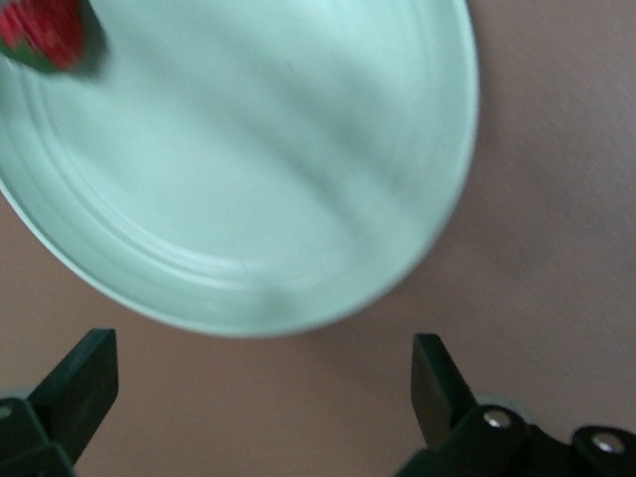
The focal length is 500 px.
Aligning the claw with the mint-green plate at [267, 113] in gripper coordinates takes 0.1 cm left and 8.2 cm up.
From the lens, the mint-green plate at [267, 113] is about 19.6 cm away.
